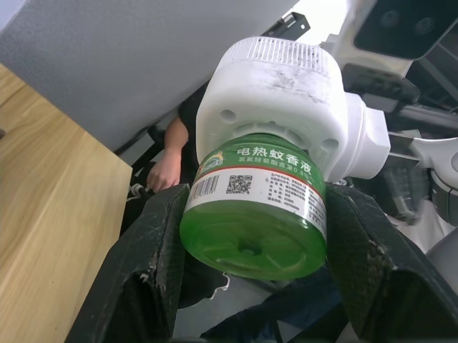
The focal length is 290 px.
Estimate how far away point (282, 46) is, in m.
0.106
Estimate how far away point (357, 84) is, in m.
0.161
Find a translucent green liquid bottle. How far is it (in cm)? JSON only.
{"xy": [253, 223], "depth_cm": 6.9}
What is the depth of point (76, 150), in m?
0.437
